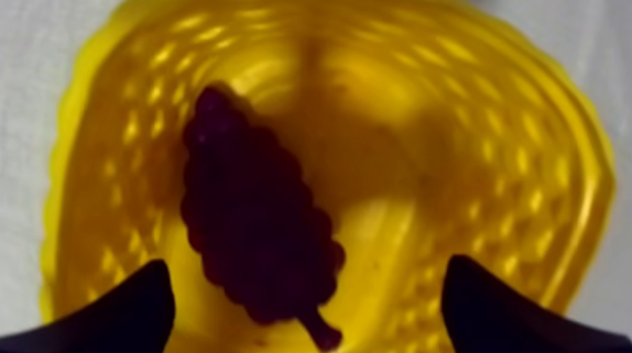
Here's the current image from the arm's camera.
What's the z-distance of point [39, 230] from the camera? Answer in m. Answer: 0.212 m
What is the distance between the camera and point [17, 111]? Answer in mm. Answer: 194 mm
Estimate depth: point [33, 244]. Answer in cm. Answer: 21.4 cm
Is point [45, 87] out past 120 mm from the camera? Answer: yes
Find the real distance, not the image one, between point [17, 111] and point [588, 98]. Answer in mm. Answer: 333 mm
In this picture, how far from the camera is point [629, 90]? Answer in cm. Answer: 22.0 cm
